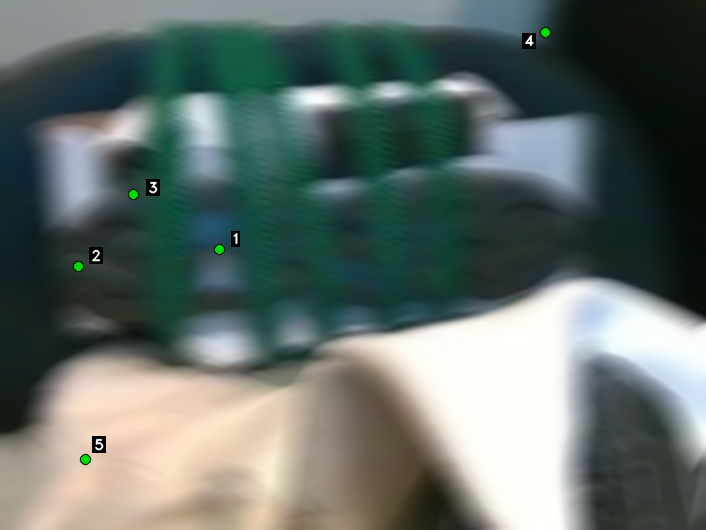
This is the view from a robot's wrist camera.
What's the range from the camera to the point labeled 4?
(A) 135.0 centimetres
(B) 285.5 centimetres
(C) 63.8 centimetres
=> C
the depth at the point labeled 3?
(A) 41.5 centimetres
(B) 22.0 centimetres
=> A
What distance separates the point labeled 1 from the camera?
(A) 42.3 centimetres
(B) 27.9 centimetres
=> A
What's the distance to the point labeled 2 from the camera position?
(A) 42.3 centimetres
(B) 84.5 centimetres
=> A
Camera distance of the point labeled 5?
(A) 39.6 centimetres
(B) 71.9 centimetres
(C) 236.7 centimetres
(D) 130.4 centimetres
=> A
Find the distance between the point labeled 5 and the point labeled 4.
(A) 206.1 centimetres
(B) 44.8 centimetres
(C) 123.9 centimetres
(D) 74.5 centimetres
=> B
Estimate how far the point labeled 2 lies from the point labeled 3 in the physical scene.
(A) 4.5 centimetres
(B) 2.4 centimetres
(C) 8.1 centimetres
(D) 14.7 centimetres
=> A
